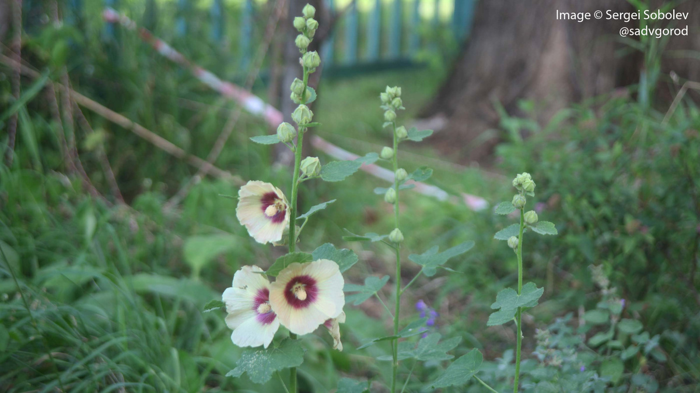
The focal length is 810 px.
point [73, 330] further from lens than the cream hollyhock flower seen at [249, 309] Yes.
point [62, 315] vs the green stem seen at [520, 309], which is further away It's point [62, 315].
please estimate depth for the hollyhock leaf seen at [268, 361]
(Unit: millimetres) 883 millimetres or so.
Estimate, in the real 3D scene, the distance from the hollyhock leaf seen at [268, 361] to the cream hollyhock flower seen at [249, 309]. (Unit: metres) roughly 0.068 metres
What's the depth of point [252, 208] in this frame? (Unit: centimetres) 90.5 centimetres.
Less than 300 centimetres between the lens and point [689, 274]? Yes.
